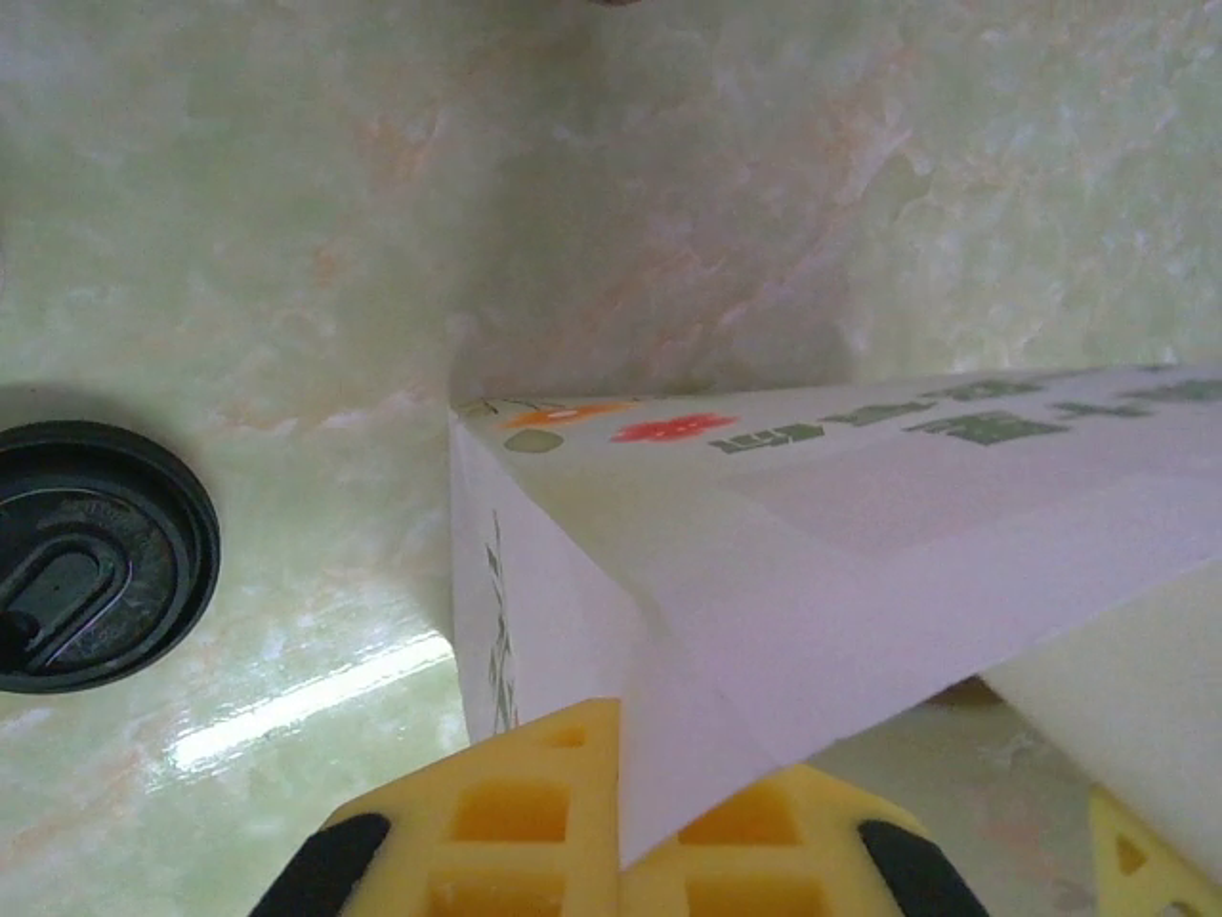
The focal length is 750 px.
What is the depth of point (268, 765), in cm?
30.1
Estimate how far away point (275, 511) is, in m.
0.28
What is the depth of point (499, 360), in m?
0.31
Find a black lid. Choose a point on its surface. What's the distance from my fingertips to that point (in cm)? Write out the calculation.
Where the fingertips would meet: at (619, 692), depth ≈ 9.5 cm
Black lid: at (107, 524), depth ≈ 23.6 cm
Ahead = object depth - fingertip depth = 23.6 - 9.5 = 14.1 cm
Right of the fingertips ≈ -16.1 cm
Down from the fingertips ≈ -0.9 cm
Total distance = sqrt(ahead^2 + right^2 + down^2) = sqrt(14.1^2 + (-16.1)^2 + (-0.9)^2) = 21.4 cm
